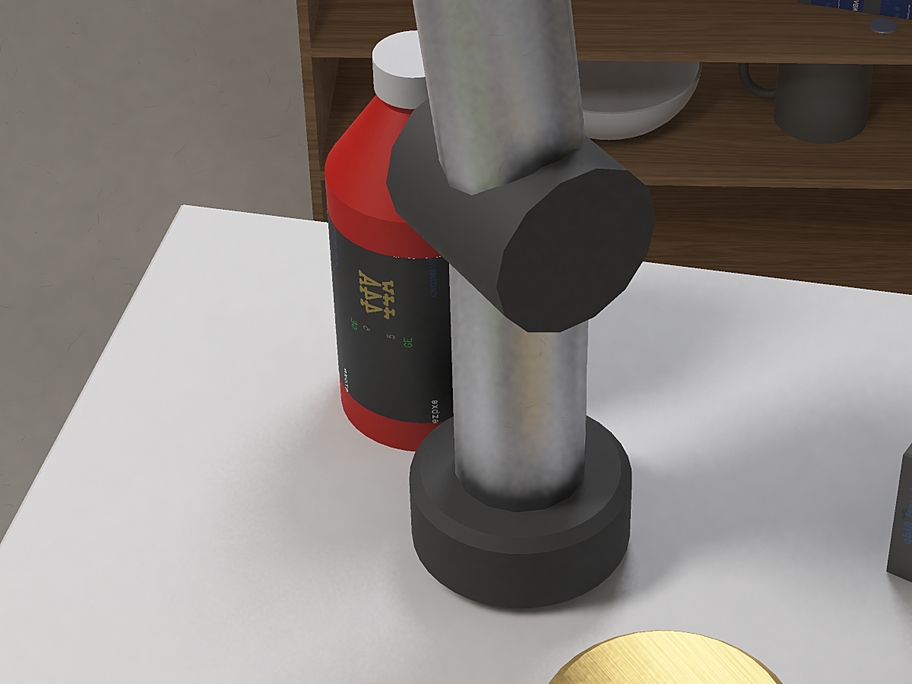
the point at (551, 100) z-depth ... 68.5 centimetres
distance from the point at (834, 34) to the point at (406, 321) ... 126.2 centimetres
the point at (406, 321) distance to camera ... 82.8 centimetres
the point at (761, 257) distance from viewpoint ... 220.5 centimetres
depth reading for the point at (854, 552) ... 82.4 centimetres
